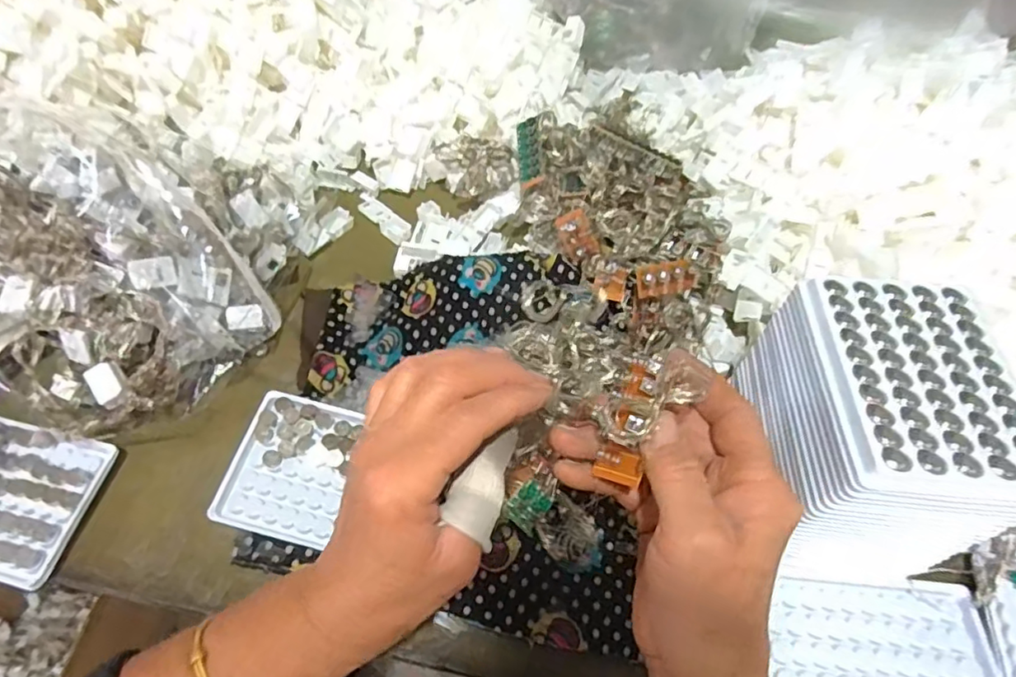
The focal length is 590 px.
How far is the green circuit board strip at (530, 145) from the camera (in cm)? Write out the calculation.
Edges: (526, 119), (529, 181)
Actual span ≈ 5.2 cm
Apparent span = √((529 − 526)² + (181 − 119)²) = 62 px
Depth = focal length × actual span ÷ apparent span = 590 × 5.2 ÷ 62 = 49.5 cm
